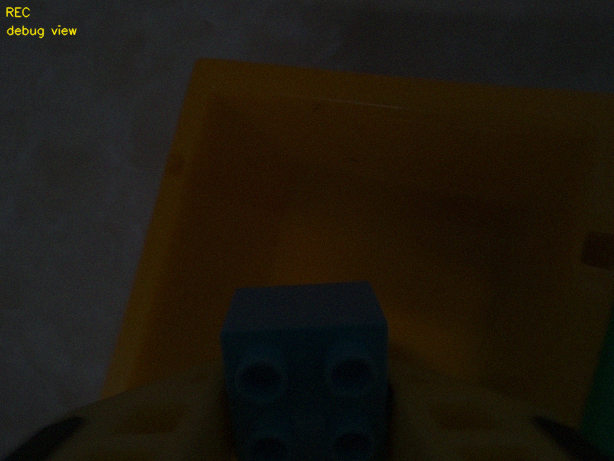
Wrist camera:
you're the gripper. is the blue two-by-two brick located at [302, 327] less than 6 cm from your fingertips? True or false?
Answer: true
